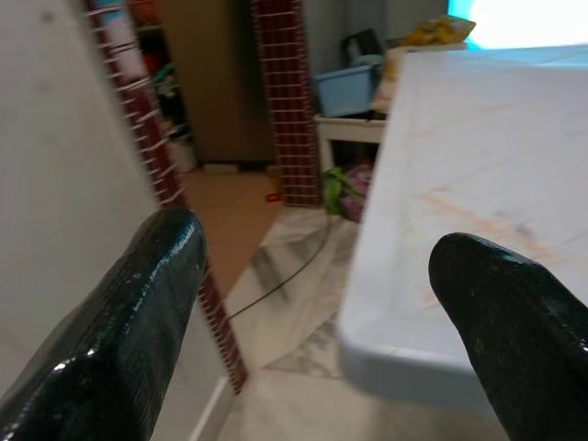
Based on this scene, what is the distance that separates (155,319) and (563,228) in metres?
0.304

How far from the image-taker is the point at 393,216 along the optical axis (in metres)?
0.311

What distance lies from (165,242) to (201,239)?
0.061 feet

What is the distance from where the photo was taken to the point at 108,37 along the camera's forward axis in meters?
0.515

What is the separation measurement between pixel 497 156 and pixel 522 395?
36.3cm

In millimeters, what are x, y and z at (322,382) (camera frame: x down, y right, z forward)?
(402, 69, 926)

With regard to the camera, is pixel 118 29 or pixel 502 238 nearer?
pixel 502 238

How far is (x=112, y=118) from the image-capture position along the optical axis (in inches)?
22.02

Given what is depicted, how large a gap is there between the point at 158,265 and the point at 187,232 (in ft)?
0.058

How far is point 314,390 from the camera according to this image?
0.912 meters

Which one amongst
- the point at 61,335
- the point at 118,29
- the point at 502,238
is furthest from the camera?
the point at 118,29

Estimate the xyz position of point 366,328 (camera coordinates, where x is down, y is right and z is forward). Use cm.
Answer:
(6.2, 4.1, 21.6)

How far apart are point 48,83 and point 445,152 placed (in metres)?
0.497

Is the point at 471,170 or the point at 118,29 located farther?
the point at 118,29

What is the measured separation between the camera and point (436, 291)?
0.103 metres

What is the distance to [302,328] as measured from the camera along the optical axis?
41.67 inches

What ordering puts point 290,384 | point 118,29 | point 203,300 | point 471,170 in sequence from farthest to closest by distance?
point 290,384 → point 203,300 → point 118,29 → point 471,170

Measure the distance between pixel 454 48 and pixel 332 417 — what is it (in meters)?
1.199

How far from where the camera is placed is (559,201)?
0.300 meters

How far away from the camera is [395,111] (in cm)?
51.7

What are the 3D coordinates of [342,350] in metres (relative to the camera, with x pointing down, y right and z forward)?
(0.073, 0.027, 0.212)

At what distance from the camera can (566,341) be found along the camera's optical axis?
0.195ft

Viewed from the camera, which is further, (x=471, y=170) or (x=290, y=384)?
(x=290, y=384)
